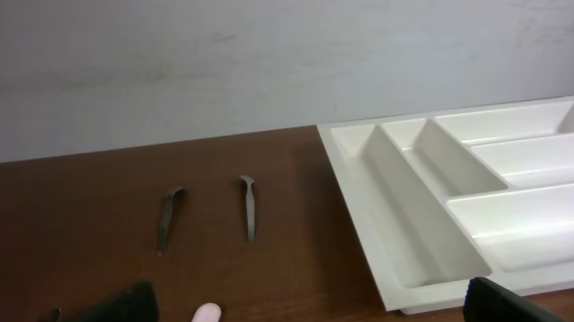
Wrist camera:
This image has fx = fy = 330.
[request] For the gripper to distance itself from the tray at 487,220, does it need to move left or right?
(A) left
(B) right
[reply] (A) left
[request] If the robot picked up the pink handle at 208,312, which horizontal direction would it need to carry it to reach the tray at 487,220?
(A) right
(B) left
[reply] (A) right
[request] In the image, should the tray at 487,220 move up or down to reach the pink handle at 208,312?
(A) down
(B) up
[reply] (A) down
